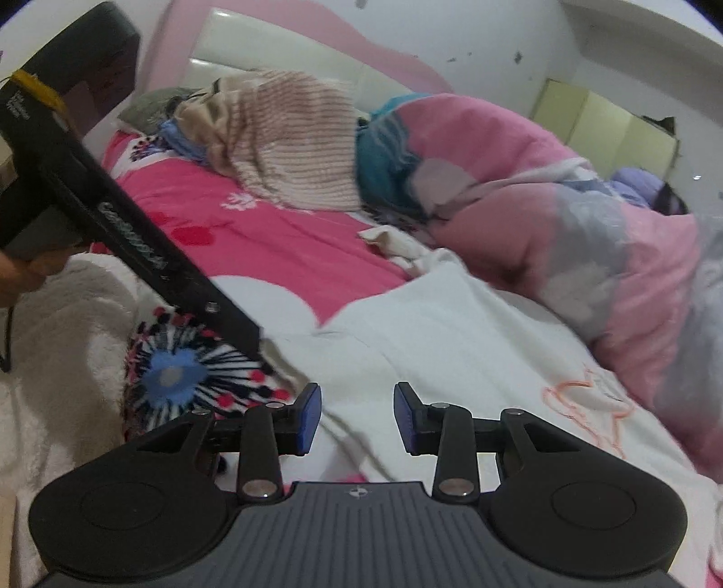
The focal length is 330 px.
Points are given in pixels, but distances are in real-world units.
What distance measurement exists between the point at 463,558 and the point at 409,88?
1583mm

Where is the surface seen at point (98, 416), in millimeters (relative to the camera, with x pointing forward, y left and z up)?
(144, 149, -61)

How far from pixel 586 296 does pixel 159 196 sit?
61.1 centimetres

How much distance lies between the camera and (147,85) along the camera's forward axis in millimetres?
671

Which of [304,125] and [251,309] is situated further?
[304,125]

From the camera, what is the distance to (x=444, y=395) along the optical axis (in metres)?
0.239

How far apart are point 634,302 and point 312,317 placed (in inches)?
18.36

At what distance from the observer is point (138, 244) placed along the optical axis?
104 mm

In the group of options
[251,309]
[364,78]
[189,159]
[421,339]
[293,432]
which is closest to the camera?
[293,432]

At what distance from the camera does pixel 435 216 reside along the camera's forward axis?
0.645 meters

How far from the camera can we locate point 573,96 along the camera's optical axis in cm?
158.1

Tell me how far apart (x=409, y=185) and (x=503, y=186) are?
0.205 m

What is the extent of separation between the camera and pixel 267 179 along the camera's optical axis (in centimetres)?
51.5

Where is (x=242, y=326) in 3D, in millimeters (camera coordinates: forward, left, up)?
(159, 56, -8)

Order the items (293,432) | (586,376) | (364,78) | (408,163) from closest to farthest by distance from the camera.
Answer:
(293,432) → (586,376) → (408,163) → (364,78)

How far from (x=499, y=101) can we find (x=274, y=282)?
206.9 centimetres

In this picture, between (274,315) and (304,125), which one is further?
(304,125)

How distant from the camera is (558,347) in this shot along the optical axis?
400 millimetres

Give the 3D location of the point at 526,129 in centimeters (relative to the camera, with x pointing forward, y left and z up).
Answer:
(44.6, -27.7, 29.7)

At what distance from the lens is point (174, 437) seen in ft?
0.245

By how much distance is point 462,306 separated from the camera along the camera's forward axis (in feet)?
1.251

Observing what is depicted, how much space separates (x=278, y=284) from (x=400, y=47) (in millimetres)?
1411
